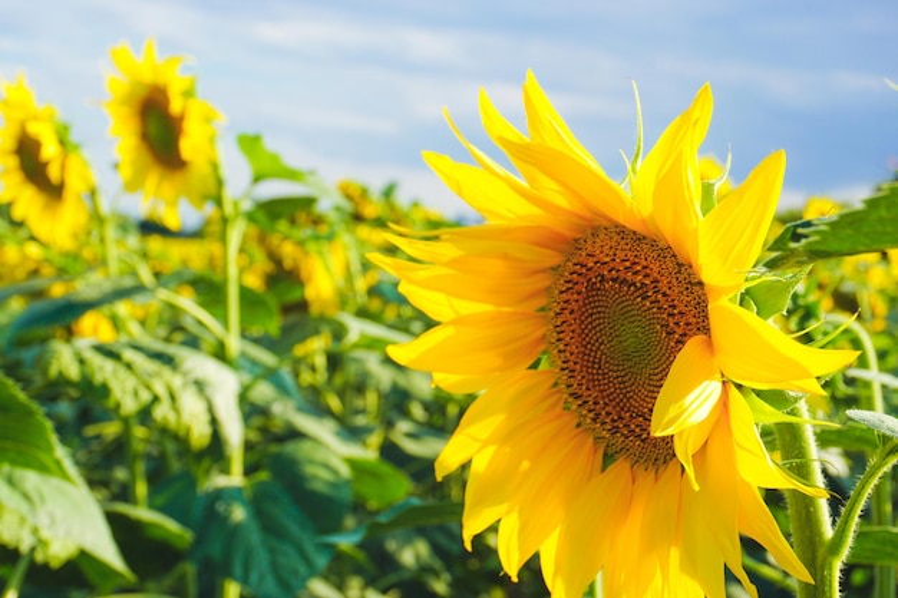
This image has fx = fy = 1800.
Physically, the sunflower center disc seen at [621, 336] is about 10.8 cm in length.
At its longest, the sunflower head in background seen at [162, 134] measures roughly 18.8 cm.
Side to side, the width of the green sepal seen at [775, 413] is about 1.3 cm.
